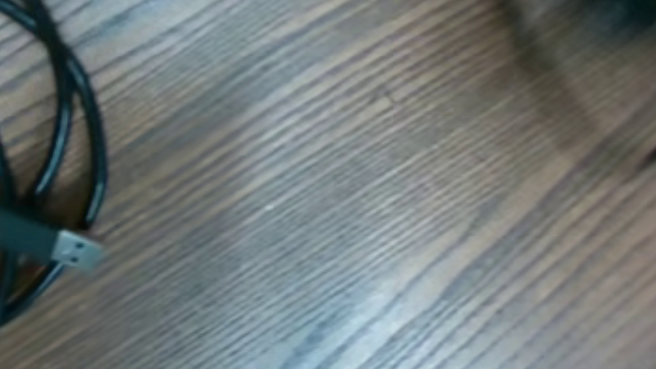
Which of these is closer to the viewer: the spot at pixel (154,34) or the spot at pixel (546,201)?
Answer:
spot at pixel (154,34)
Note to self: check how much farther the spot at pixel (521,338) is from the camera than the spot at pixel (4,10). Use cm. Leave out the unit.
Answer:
7.3
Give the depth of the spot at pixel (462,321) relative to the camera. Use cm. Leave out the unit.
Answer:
23.7
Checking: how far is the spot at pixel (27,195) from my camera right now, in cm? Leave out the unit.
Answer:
18.4
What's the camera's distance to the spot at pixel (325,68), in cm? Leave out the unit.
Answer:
20.6
